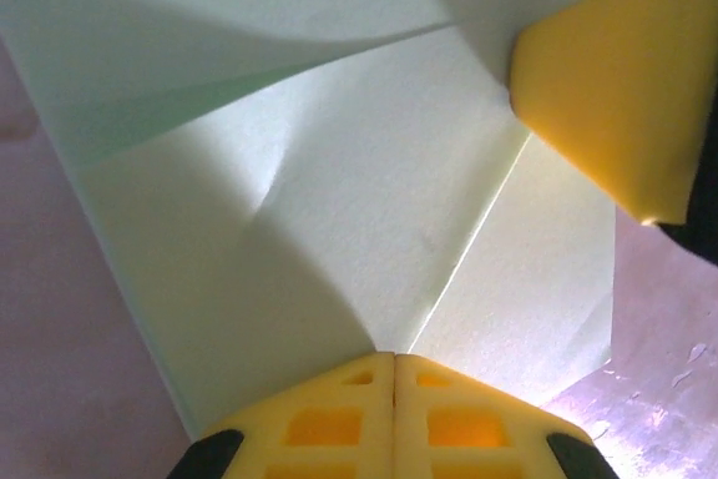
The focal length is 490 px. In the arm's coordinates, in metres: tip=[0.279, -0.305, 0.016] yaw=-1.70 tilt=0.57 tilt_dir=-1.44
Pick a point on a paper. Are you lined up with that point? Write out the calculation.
Paper: at (287, 215)
Where the gripper would land: (390, 375)
Error right in the image ~ -0.019 m
Error up in the image ~ 0.037 m
Image right, in the arm's axes = (cos(yaw), sin(yaw)) = (cos(-1.70), sin(-1.70)) = (-0.129, -0.992)
Image up, in the arm's axes = (-sin(yaw), cos(yaw)) = (0.992, -0.129)
Move = error right * image right + error up * image up = -0.019 * (-0.129, -0.992) + 0.037 * (0.992, -0.129) = (0.039, 0.014) m
Goal = tip + move = (0.279, -0.305) + (0.039, 0.014) = (0.318, -0.291) m
Distance to move = sqrt(0.039**2 + 0.014**2) = 0.041 m
Lined up (within 0.02 m)? 0.041 >= 0.02, so no
